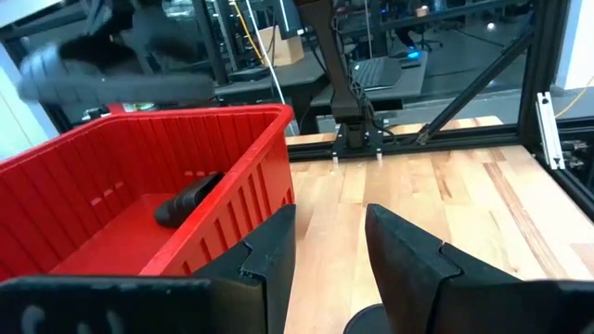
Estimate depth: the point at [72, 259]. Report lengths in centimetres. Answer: 56.7 centimetres
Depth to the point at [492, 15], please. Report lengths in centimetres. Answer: 342.5 centimetres
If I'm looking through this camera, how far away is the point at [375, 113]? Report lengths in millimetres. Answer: 1039 millimetres
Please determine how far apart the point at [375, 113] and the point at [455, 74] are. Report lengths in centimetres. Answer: 320.7 centimetres
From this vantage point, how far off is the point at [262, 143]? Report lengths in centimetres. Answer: 42.5 centimetres
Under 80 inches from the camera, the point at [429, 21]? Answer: no
